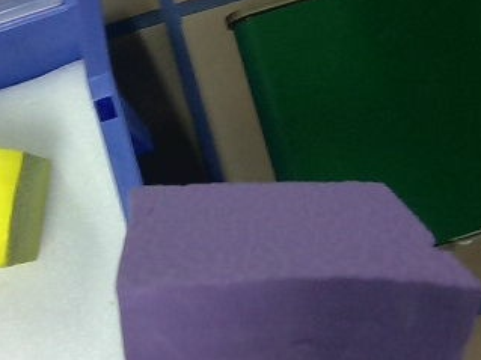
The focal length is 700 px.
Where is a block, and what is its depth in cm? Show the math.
Pixel: (299, 330)
Endpoints: (124, 338), (468, 338)
Size in the image = 468 - 124 = 344 px
Real size ≈ 5.8 cm
Depth = focal length · real size / size in the image = 700 · 5.8 / 344 = 11.8 cm
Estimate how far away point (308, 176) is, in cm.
37.9
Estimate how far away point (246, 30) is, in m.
0.394
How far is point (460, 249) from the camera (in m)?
0.438
